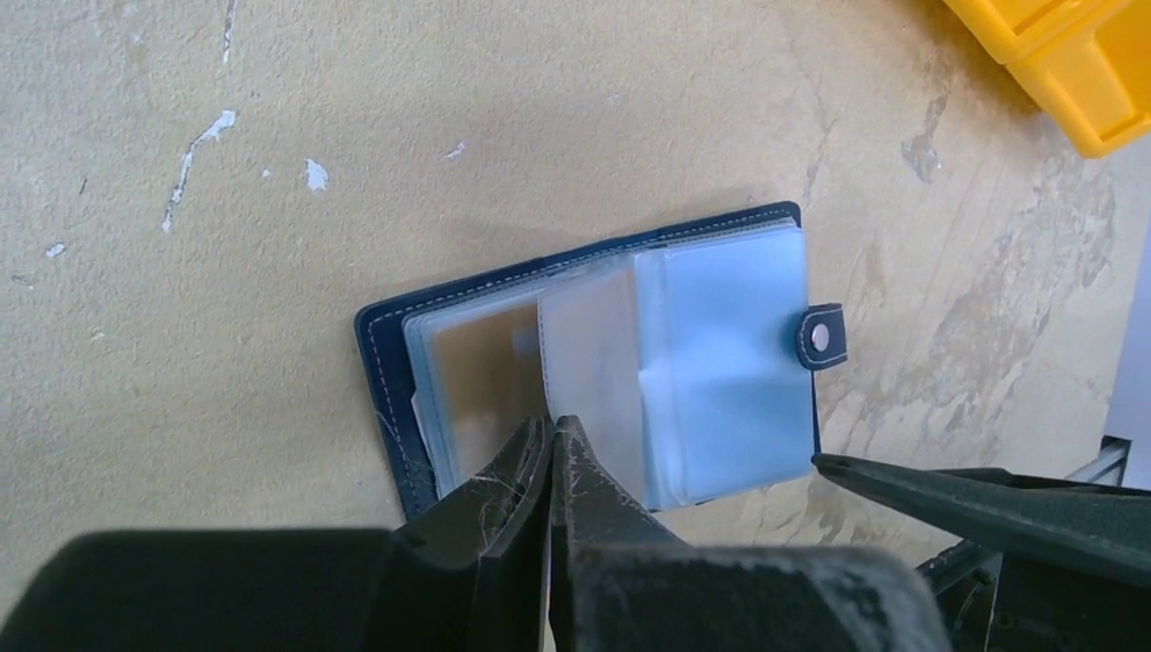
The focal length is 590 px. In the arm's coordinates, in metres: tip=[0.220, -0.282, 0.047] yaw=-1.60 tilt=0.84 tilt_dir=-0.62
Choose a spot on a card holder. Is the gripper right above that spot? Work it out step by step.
Card holder: at (540, 281)
Where the gripper would land: (496, 397)
Gap right in the picture: about 0.014 m
Gap up in the picture: about 0.035 m
Picture right, in the arm's axes = (cos(yaw), sin(yaw)) = (cos(-1.60), sin(-1.60)) = (-0.029, -1.000)
Picture up, in the arm's axes = (-sin(yaw), cos(yaw)) = (1.000, -0.029)
Move = gap right * picture right + gap up * picture up = 0.014 * (-0.029, -1.000) + 0.035 * (1.000, -0.029) = (0.035, -0.015) m
New position = tip + move = (0.220, -0.282) + (0.035, -0.015) = (0.255, -0.297) m
Length of the move = sqrt(0.035^2 + (-0.015)^2) = 0.038 m
Lined up (within 0.02 m)? 0.038 >= 0.02, so no
